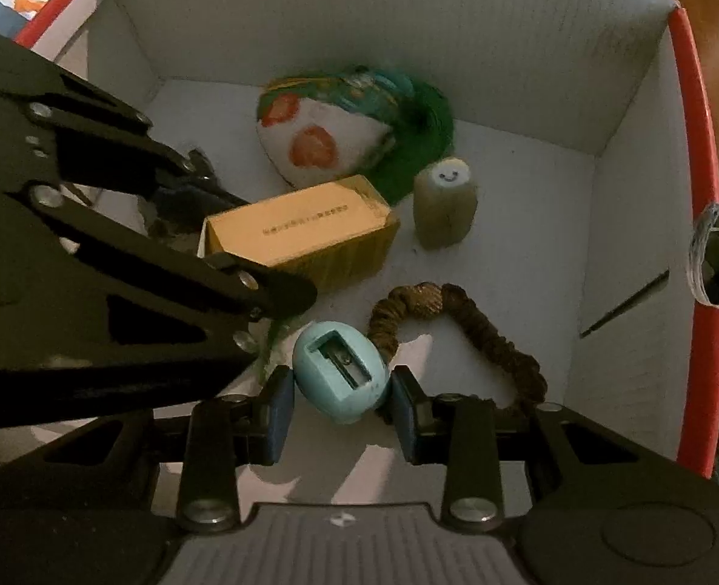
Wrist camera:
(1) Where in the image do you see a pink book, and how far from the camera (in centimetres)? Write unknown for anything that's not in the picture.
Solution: unknown
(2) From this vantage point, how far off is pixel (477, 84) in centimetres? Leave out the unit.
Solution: 18.7
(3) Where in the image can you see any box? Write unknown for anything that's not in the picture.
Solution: (407, 16)
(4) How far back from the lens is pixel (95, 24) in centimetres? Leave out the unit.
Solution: 17.2
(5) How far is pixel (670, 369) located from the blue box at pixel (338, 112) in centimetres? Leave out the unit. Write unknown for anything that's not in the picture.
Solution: unknown
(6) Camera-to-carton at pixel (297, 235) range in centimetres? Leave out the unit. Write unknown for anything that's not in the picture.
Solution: 15.6
